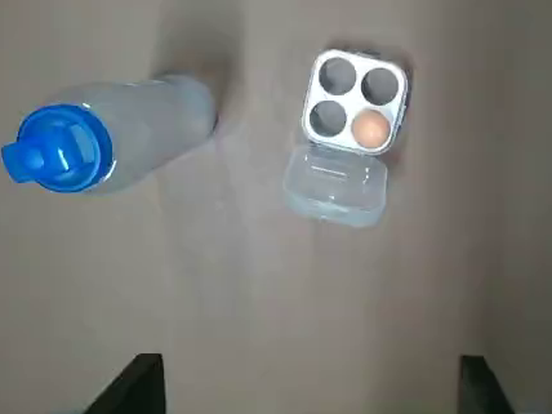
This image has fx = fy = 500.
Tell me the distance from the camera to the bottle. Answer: Approx. 35.8 centimeters
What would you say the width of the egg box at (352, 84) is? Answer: Approx. 10.9 centimeters
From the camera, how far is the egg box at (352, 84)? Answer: Approx. 55.8 centimeters
